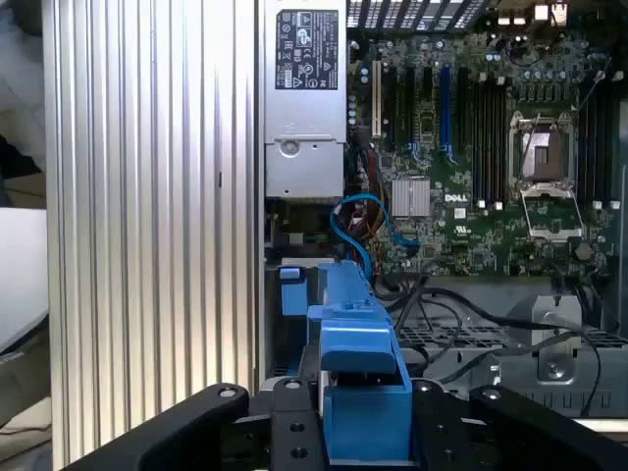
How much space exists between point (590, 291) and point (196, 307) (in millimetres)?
472

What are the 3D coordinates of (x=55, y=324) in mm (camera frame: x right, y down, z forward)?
(-318, 103, 475)

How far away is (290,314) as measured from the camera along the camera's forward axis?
0.324 meters

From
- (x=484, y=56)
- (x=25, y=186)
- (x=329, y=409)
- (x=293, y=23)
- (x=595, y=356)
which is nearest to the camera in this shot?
(x=329, y=409)

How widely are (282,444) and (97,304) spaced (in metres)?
0.469

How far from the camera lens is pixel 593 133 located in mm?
449

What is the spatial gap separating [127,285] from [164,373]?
0.385 ft

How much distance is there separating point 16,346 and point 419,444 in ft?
2.054

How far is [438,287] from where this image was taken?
47.1 centimetres

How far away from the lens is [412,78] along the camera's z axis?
0.448 m

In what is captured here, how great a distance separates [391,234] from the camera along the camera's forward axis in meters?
0.455

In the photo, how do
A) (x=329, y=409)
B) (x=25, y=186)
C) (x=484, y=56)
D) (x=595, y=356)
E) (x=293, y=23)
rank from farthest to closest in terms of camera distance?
(x=25, y=186) > (x=484, y=56) > (x=595, y=356) > (x=293, y=23) > (x=329, y=409)

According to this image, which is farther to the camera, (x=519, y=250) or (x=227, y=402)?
(x=519, y=250)

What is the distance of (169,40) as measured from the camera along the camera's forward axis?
0.464 m

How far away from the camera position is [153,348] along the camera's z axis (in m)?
0.474

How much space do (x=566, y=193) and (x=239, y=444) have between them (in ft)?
1.576

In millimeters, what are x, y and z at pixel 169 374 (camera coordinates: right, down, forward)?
(-177, 164, 474)

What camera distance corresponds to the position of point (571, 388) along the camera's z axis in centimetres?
38.2

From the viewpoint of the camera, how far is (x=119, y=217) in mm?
468

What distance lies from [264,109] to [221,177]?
180 millimetres

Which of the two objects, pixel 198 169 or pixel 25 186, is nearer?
pixel 198 169

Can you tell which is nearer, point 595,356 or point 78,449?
point 595,356

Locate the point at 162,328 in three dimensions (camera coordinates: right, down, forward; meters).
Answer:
(-0.185, 0.107, 0.474)
